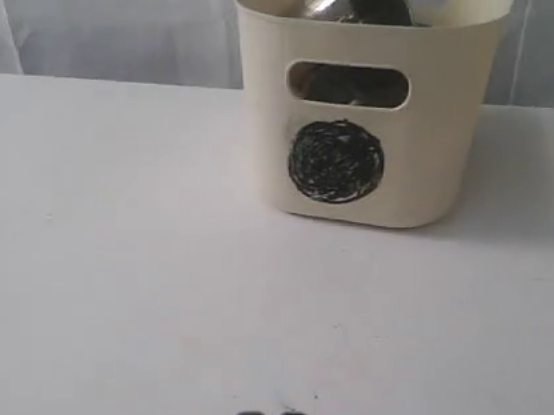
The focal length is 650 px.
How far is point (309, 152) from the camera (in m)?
0.454
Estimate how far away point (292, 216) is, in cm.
51.6
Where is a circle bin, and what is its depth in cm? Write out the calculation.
Pixel: (337, 161)
Edge pixels: (249, 111), (478, 111)
Size in the image = 478 − 249 = 229 px
Real size ≈ 15.0 cm
Distance = focal length × real size ÷ size in the image = 650 × 15.0 ÷ 229 = 42.6 cm
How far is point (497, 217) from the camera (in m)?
0.518
